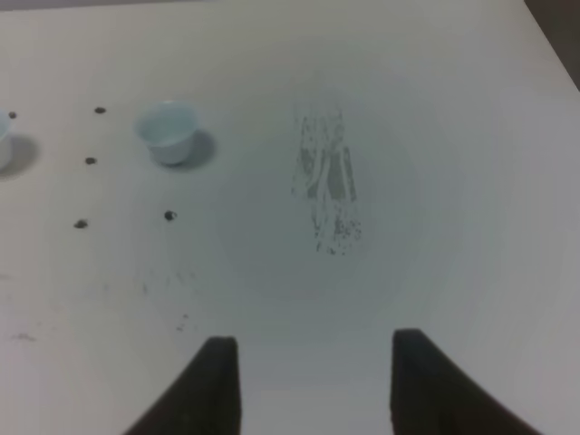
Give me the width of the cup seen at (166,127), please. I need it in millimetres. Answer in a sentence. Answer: The span of the cup seen at (166,127) from edge to edge is 52 mm.
